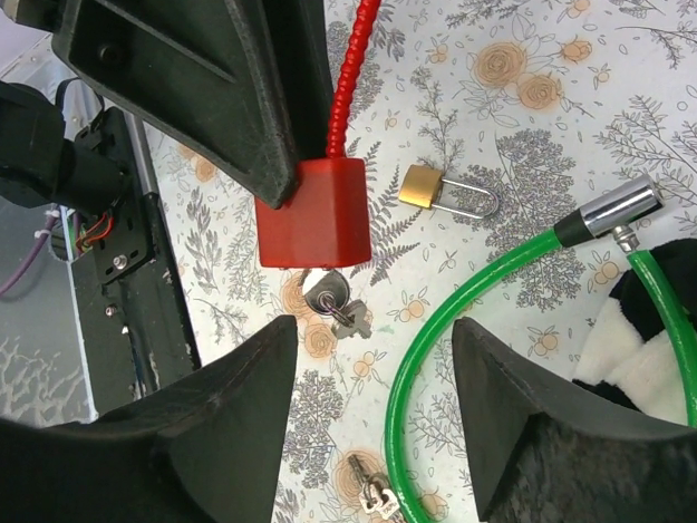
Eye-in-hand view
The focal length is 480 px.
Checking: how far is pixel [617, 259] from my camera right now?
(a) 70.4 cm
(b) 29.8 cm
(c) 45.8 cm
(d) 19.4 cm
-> b
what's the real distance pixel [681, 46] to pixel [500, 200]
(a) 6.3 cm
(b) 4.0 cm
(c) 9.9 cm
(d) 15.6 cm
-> d
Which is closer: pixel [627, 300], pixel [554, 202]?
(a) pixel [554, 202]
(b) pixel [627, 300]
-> b
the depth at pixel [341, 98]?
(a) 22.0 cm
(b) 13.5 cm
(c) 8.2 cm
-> b
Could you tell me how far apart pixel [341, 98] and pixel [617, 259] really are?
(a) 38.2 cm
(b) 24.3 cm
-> b
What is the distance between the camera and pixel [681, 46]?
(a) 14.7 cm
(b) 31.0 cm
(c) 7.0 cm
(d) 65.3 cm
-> b
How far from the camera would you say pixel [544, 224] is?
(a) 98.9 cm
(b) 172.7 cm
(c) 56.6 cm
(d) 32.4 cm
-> d
